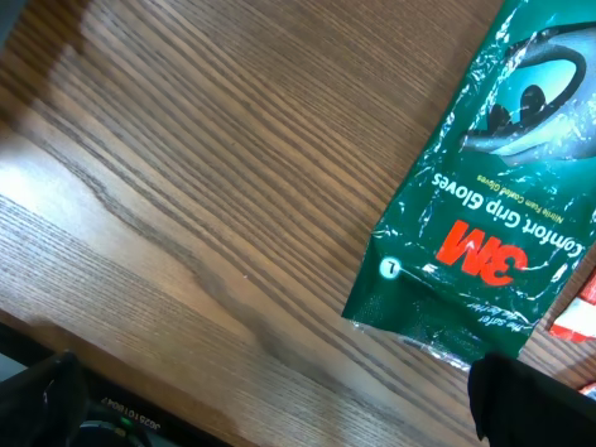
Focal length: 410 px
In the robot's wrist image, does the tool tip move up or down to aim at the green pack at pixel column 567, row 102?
Up, toward the green pack at pixel column 567, row 102.
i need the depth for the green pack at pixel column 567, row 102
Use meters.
I'd say 0.236 m.
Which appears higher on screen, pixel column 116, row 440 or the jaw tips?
The jaw tips are higher in the image.
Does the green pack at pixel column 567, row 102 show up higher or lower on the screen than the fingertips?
The green pack at pixel column 567, row 102 is higher in the 2D image.
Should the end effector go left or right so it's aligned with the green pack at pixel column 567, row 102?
Easy: right.
